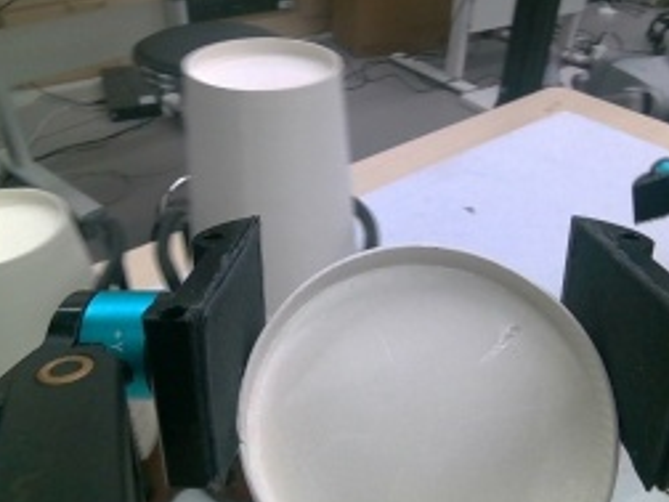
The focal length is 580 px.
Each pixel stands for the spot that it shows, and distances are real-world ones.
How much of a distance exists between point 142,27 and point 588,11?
2.643 m

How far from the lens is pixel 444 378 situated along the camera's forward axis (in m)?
0.086

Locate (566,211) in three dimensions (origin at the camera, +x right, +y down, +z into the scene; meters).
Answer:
(0.203, -0.035, 0.494)

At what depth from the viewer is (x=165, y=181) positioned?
176.4cm

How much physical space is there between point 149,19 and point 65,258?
1.895m

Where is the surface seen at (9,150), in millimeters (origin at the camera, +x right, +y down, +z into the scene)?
(-911, -284, 1661)

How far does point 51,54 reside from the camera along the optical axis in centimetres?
170.8

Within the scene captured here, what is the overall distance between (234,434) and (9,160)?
1.896m

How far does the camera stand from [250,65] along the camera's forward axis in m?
0.207

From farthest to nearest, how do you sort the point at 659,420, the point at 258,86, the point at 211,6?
the point at 211,6, the point at 258,86, the point at 659,420

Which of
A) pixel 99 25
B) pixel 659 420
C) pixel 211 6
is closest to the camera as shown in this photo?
pixel 659 420

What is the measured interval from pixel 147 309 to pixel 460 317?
4.7cm

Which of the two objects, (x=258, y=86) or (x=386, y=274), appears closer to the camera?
(x=386, y=274)

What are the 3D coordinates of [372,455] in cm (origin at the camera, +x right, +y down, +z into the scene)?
(0.5, 2.9, 8.1)

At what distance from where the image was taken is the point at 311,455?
8.1cm

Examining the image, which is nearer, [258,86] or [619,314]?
[619,314]

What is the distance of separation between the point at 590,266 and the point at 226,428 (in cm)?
6.4

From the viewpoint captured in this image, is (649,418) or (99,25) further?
(99,25)

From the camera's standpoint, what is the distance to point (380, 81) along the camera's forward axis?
2.457 meters

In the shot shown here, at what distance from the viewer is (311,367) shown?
0.289 feet

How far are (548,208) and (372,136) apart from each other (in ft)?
5.235

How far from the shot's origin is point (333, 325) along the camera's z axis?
0.300 feet

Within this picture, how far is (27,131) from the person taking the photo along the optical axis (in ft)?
6.646
